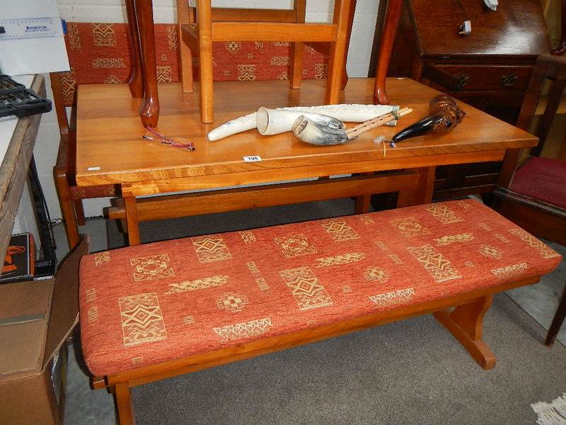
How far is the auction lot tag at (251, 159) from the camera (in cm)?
106.8
